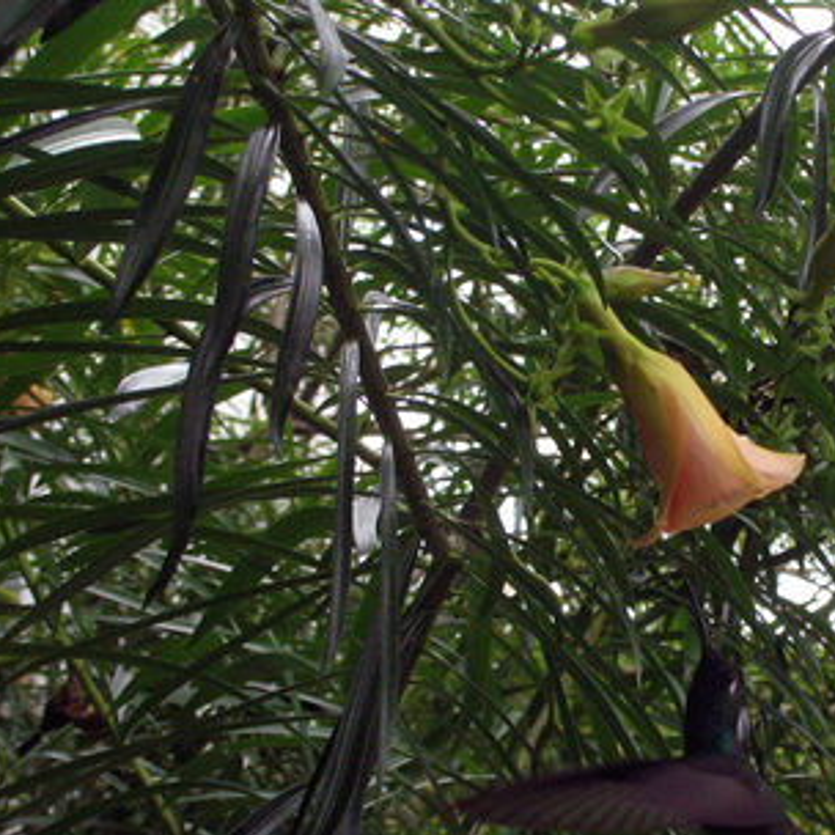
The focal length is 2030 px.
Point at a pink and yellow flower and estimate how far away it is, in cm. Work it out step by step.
Pixel: (688, 438)
Edge pixels: (589, 303), (740, 506)
Span in pixels = sqrt((740 - 589)^2 + (506 - 303)^2) = 253 px
True span: about 5.5 cm
Depth = focal length * true span / span in pixels = 2030 * 5.5 / 253 = 44.1 cm
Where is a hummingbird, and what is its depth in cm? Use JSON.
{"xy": [699, 800], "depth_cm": 43.1}
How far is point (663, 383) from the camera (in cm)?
44.6
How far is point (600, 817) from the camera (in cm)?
41.7
